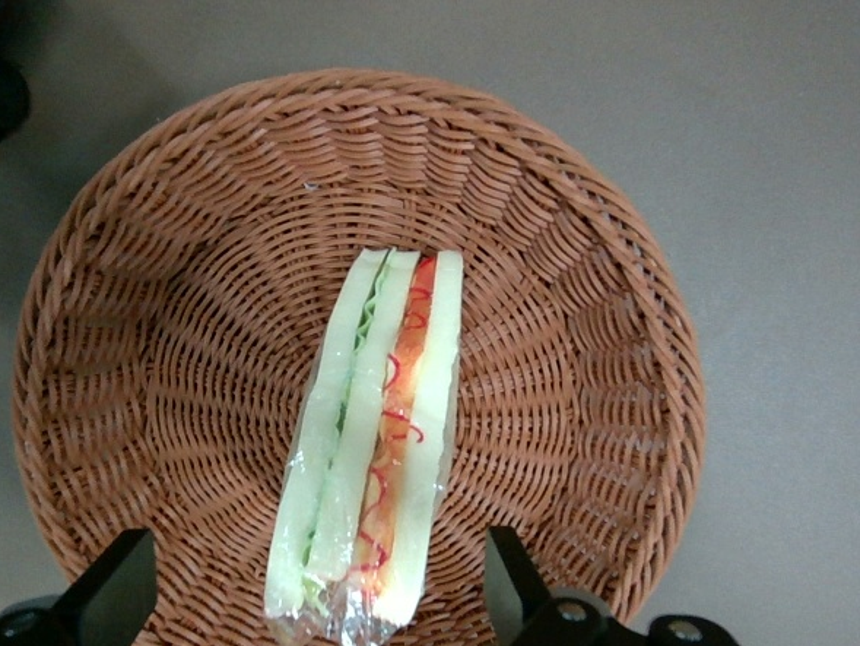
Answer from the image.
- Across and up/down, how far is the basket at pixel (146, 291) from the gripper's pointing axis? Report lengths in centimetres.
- left 10.5 centimeters; up 6.6 centimeters
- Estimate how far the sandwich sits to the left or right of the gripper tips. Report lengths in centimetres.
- right 0.6 centimeters
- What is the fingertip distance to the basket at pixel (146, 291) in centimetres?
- roughly 17.0 centimeters
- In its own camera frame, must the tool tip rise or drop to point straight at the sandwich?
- up
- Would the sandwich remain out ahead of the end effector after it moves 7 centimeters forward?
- nope
